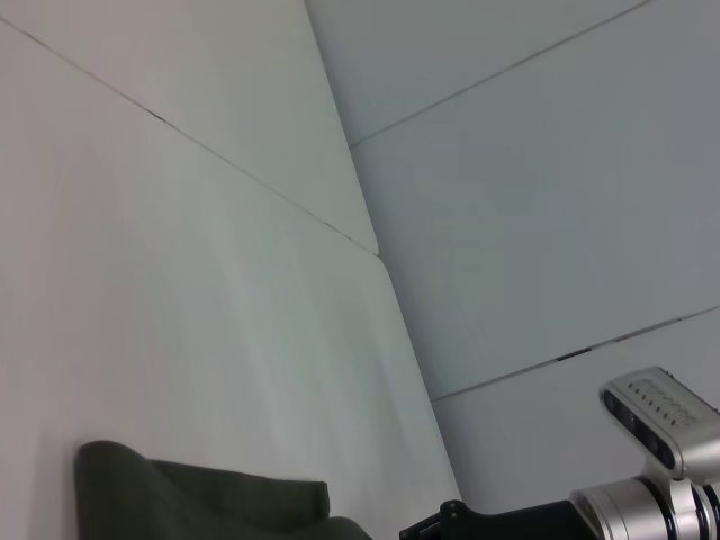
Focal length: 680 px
> Estimate depth: the spot at pixel (242, 512). Round it. Say it as you would aloud.
Thirty-nine centimetres.
> Can you tell how far the spot at pixel (199, 487) is from the camera? Round it. Say it as you would aloud.
Thirty-seven centimetres.
> Tell me how far into the scene the spot at pixel (550, 299) sits, measured from the camera. Round it. Say it as you would aloud.
Eighty-four centimetres.
> Could you check which is nearer to the camera, the spot at pixel (332, 492) or the spot at pixel (513, 467)?
The spot at pixel (332, 492).
> Tell me how far into the scene the spot at pixel (218, 187) sits, measured from the camera. Round it. Say it as you would aloud.
Fifty-four centimetres.
